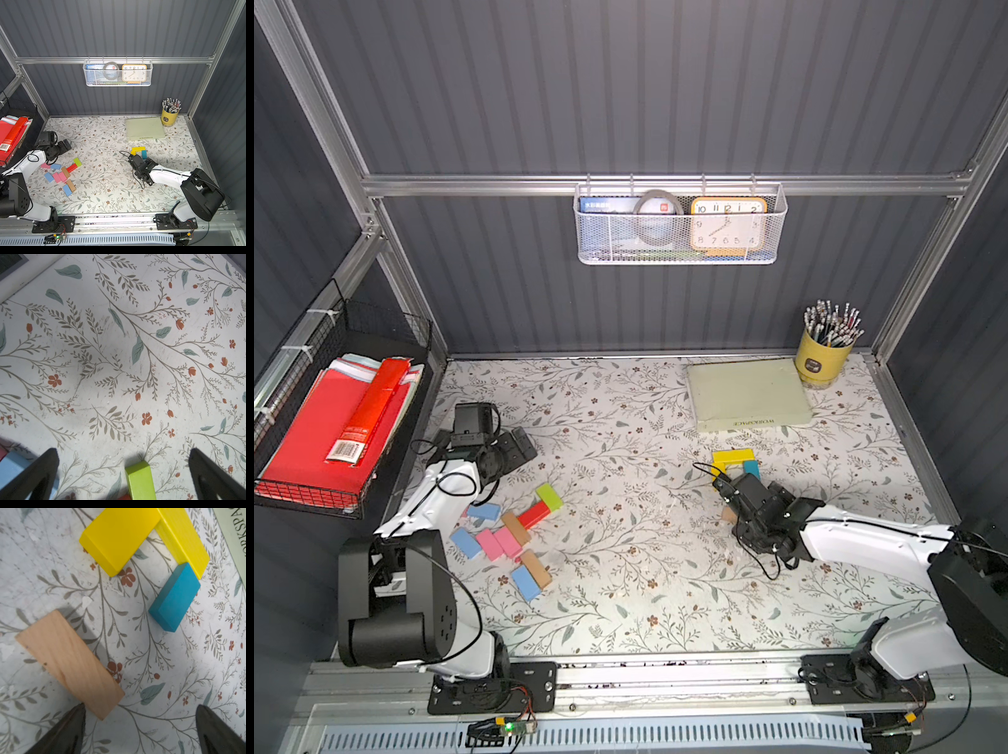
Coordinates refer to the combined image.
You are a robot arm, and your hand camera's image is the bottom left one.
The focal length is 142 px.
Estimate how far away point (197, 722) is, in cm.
9.8
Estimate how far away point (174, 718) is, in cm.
17.1
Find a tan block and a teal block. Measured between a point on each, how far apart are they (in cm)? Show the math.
Tan block: pixel (69, 661), depth ≈ 9.2 cm
Teal block: pixel (174, 596), depth ≈ 13.3 cm
Difference in the image plane ≈ 9.2 cm
Depth difference = 13.3 − 9.2 = 4.1 cm
Distance = √(difference in the image plane² + depth difference²) = √(9.2² + 4.1²) = 10.1 cm
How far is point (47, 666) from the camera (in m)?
0.087
